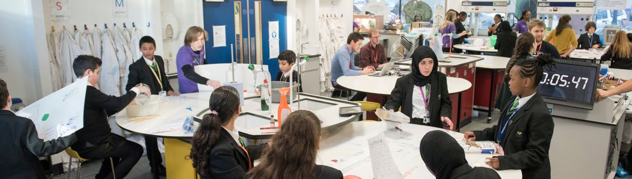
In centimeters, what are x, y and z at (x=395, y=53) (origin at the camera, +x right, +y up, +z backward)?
(125, 57, -722)

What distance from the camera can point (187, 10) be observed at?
5766mm

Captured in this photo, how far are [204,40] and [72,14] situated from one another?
141 cm

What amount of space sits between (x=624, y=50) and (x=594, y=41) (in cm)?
253

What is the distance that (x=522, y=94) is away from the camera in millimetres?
2656

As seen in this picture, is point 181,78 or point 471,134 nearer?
point 471,134

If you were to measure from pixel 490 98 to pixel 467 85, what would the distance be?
1.65 metres

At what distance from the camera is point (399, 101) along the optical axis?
3.77 metres

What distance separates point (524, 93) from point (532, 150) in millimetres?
341

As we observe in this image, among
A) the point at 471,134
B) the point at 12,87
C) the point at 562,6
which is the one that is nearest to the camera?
the point at 471,134

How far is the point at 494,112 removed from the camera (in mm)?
6594

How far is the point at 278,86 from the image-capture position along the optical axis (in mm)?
3979

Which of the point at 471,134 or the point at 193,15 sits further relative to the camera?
the point at 193,15

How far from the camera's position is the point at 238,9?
20.8 feet

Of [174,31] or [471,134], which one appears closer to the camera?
[471,134]

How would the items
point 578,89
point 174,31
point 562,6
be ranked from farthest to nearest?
point 562,6, point 174,31, point 578,89

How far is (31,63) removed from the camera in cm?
439

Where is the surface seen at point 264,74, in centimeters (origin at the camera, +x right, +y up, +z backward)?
(-51, 15, -452)

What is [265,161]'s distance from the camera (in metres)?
1.86

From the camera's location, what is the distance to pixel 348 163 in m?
2.68

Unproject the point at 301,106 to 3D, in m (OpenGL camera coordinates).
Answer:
(-0.12, -0.14, -3.82)

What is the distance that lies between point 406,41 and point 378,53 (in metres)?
0.44

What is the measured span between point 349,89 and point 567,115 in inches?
83.0
